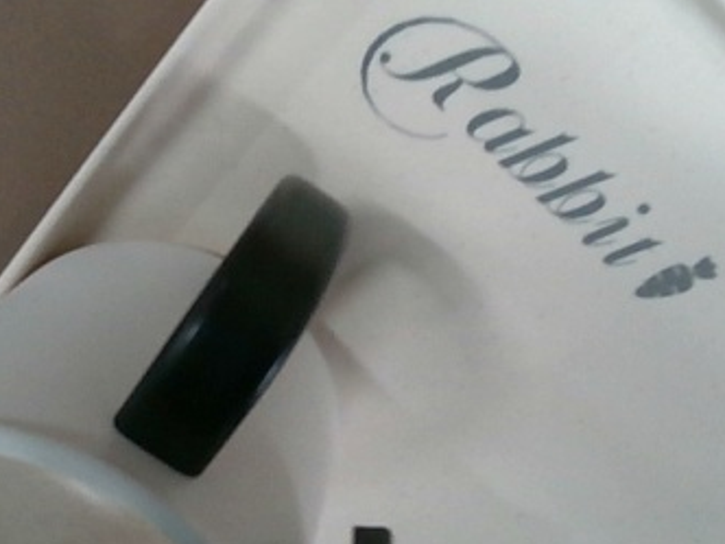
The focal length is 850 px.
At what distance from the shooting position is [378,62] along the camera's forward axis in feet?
0.559

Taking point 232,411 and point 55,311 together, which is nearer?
point 232,411

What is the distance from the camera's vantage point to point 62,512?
0.189m

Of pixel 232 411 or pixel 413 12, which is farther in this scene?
pixel 413 12

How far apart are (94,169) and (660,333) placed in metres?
0.127

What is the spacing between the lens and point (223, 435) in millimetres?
117

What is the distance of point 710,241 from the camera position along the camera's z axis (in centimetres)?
17.7

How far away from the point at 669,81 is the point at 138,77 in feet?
0.357

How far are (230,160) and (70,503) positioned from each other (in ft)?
0.283

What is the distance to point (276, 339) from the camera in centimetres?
11.6

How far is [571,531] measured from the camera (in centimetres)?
21.0

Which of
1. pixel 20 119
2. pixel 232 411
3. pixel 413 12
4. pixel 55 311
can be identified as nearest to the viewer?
pixel 232 411

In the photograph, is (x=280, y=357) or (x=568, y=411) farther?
(x=568, y=411)

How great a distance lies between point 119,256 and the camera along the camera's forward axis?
17.2 centimetres

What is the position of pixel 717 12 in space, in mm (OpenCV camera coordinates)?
(66, -49, 160)

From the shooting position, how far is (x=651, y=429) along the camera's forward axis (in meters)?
0.196

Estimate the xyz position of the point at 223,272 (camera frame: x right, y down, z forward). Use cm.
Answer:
(-1.9, 0.0, 11.7)

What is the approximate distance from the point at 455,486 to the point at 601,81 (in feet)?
0.335

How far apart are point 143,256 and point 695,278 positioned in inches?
4.56

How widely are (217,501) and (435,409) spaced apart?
0.092 metres

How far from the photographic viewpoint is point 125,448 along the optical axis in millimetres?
111

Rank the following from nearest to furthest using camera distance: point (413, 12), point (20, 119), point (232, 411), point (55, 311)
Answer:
point (232, 411), point (55, 311), point (413, 12), point (20, 119)

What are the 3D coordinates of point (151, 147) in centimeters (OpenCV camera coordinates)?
(-4.5, -2.7, 18.2)
